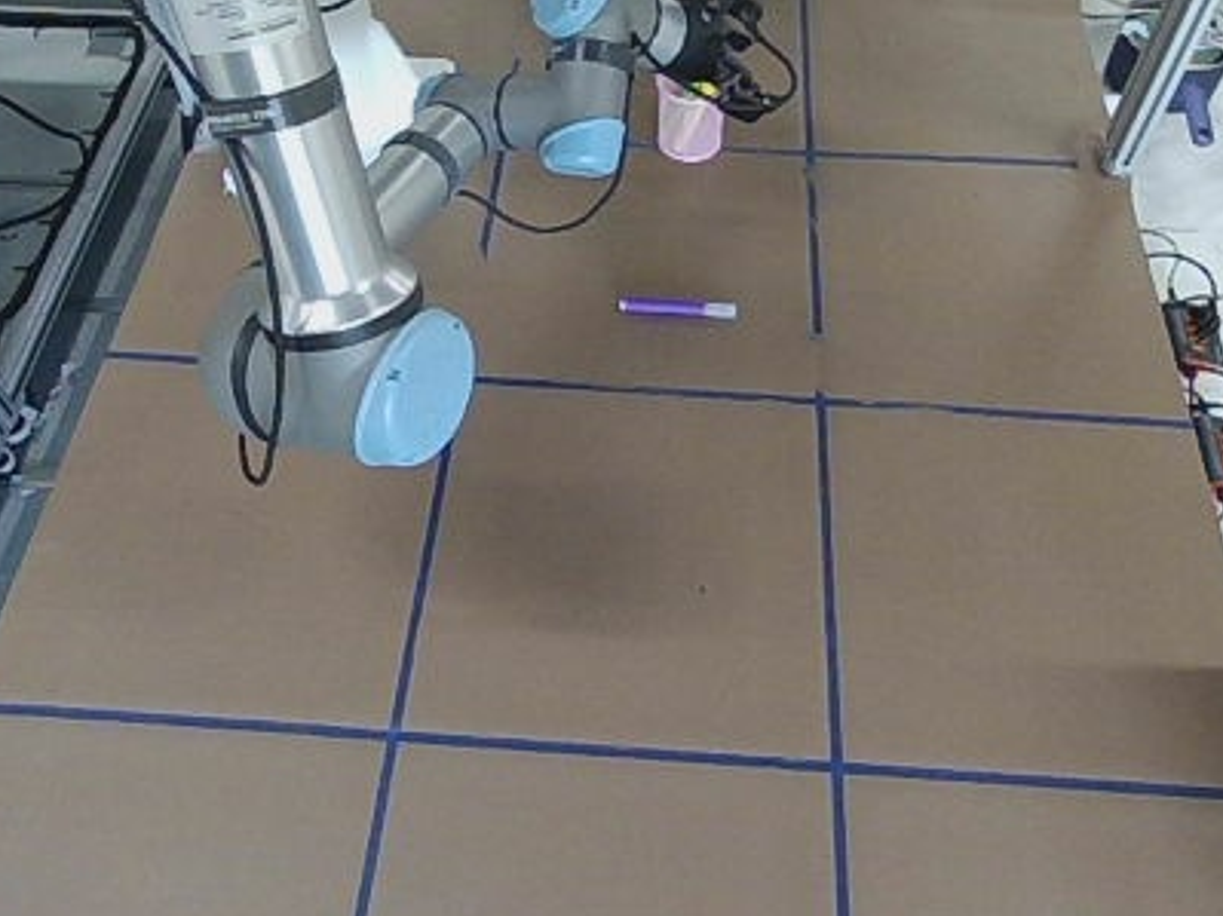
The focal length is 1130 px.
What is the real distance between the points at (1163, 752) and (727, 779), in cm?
39.3
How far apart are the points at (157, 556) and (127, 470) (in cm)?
11.5
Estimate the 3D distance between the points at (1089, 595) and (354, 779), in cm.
72.0
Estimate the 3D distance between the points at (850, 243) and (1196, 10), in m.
0.44
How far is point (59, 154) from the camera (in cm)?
252.6
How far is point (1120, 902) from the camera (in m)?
0.94
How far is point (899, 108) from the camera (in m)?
1.52
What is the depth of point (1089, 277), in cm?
134.8
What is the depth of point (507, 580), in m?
1.12
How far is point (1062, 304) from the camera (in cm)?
132.3
